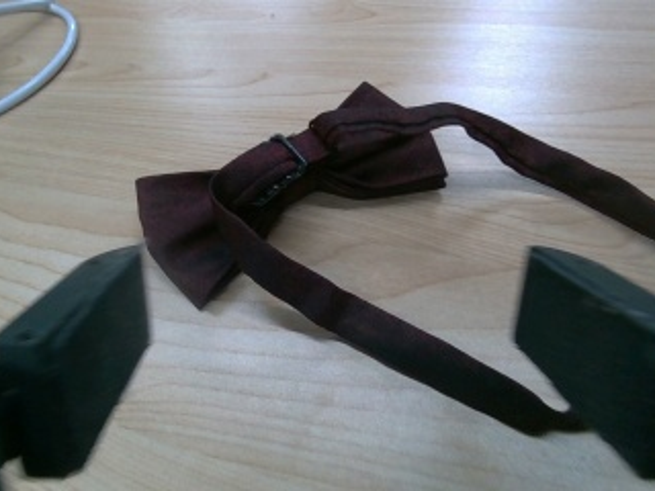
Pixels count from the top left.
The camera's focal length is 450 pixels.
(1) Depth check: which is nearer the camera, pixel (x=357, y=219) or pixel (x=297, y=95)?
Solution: pixel (x=357, y=219)
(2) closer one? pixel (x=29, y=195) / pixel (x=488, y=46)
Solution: pixel (x=29, y=195)
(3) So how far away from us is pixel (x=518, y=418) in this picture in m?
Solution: 0.135
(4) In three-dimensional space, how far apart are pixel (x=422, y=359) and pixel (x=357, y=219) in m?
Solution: 0.061
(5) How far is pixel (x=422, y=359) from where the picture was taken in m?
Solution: 0.144
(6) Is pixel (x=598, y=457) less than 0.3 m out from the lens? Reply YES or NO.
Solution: YES
